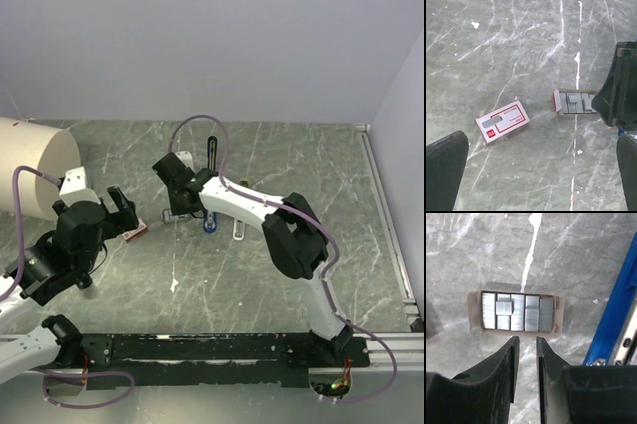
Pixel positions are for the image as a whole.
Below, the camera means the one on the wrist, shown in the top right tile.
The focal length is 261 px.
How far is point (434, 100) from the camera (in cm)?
35.9
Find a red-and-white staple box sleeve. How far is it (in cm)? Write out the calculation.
Pixel: (502, 121)
Edges: (481, 131), (525, 110)
Size in pixels = √((525 − 481)² + (131 − 110)²) = 49 px
Real size ≈ 6.8 cm
Distance from the camera = focal length × real size / size in pixels = 261 × 6.8 / 49 = 36.2 cm
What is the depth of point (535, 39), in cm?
44.2
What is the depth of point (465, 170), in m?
0.34
